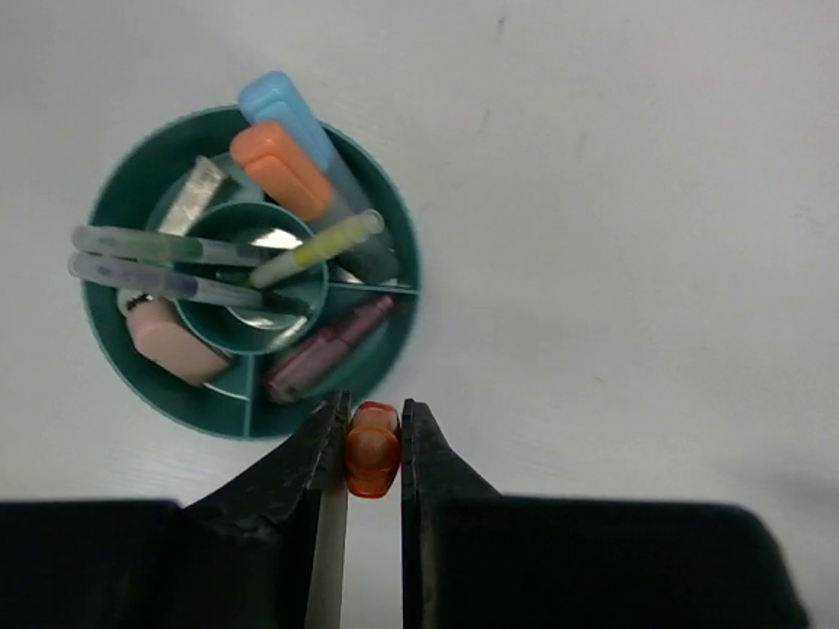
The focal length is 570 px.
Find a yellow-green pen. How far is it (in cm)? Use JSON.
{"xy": [365, 225], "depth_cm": 19.0}
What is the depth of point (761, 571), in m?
0.032
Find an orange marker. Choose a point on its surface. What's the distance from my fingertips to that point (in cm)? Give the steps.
Where the fingertips would meet: at (376, 411), depth ≈ 14.9 cm
Orange marker: at (373, 442), depth ≈ 11.9 cm
Ahead = object depth - fingertip depth = 11.9 - 14.9 = -3.0 cm
Right of the fingertips ≈ 0.0 cm
Down from the fingertips ≈ 0.3 cm
Distance = sqrt(ahead^2 + right^2 + down^2) = sqrt((-3.0)^2 + 0.0^2 + 0.3^2) = 3.0 cm
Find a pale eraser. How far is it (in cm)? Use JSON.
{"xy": [163, 341], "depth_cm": 25.7}
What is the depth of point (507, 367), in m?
0.372
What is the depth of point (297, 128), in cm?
22.7
